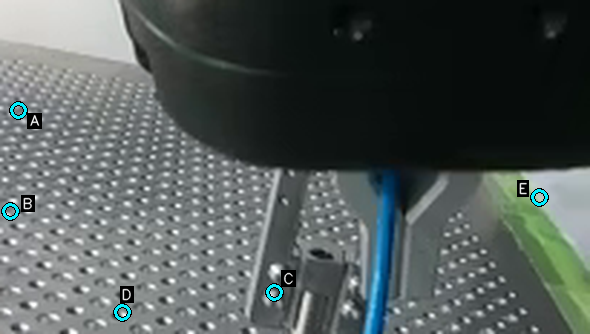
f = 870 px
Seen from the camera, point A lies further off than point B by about 16cm.
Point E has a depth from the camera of 71cm.
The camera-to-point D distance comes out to 41cm.
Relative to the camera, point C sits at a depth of 21cm.
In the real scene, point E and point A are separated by 41cm, point to point.
